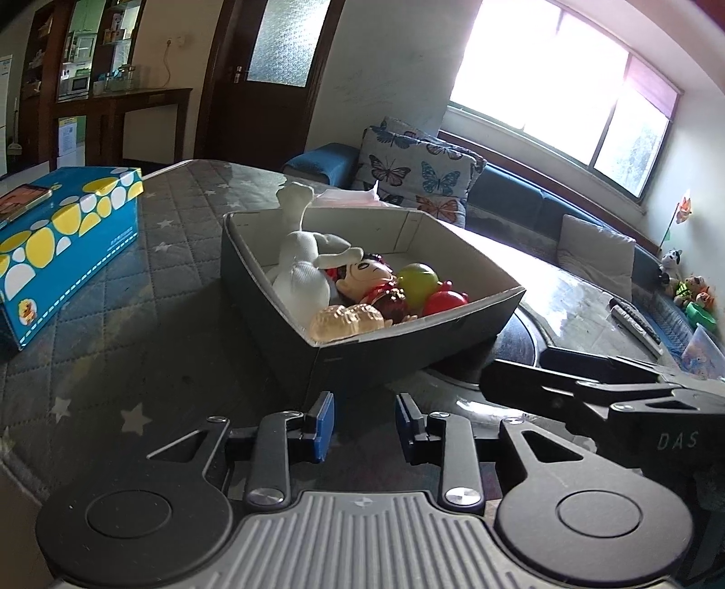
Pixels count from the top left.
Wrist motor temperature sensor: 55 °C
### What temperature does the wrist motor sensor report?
55 °C

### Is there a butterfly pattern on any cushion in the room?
Yes, there is.

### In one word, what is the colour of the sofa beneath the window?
Blue

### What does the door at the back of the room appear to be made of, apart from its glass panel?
Dark wood

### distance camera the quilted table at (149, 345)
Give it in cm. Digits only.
23.1

